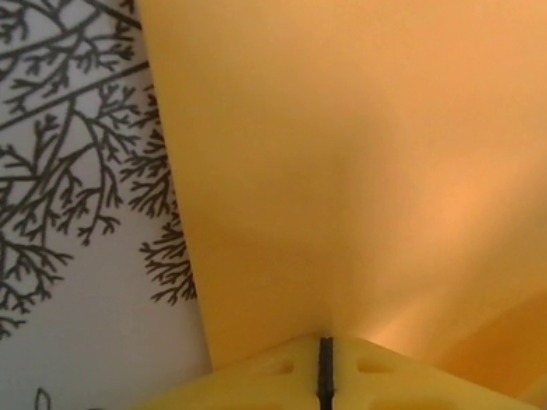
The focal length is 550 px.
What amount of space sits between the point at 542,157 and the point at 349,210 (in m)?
0.05

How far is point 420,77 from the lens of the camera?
7.7 cm

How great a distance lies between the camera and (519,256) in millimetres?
114

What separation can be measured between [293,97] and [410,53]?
0.063ft

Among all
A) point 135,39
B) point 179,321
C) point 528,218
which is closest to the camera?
point 135,39

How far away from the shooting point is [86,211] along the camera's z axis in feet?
0.21

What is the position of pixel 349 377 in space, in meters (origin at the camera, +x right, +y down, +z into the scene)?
(0.010, 0.023, 0.075)

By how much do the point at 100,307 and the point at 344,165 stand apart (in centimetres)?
3.7

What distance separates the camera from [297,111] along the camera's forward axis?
69 millimetres

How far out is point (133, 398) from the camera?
80mm

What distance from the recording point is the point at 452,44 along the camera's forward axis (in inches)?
3.03

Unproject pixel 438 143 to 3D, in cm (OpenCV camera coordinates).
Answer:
(2.6, -1.0, 8.5)

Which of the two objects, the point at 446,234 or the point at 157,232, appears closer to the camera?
the point at 157,232

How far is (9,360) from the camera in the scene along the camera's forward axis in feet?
0.22

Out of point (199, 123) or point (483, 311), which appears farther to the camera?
point (483, 311)

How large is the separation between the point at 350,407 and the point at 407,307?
0.121ft

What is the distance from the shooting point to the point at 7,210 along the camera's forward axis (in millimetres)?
60
